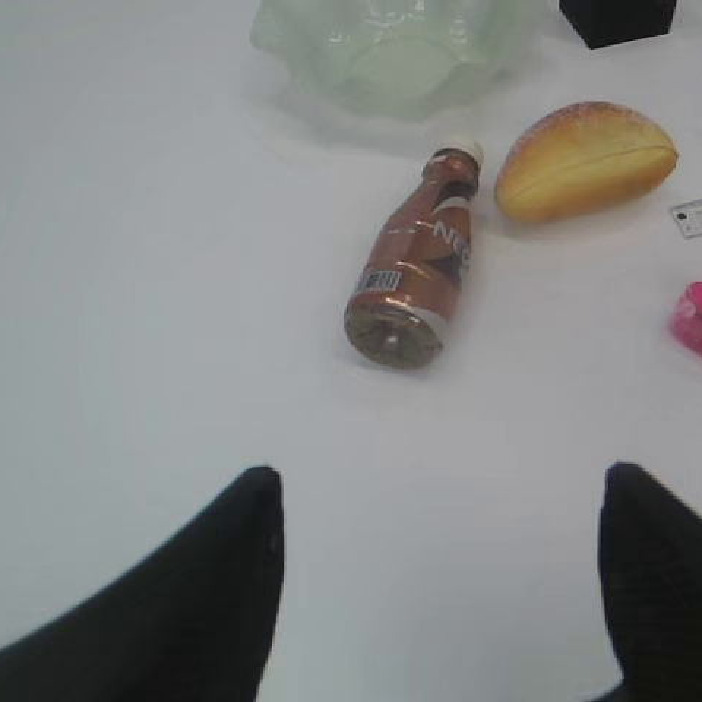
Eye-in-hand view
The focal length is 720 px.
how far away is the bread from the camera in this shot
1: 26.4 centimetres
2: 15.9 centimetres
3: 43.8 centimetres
3
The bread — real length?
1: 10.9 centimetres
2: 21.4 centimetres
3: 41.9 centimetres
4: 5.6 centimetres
1
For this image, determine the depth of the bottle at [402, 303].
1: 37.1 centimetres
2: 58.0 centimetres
1
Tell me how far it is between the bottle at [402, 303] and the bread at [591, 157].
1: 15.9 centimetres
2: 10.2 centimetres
1
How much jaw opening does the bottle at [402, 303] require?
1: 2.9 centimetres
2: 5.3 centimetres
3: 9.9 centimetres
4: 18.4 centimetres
2
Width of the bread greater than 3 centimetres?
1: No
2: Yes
2
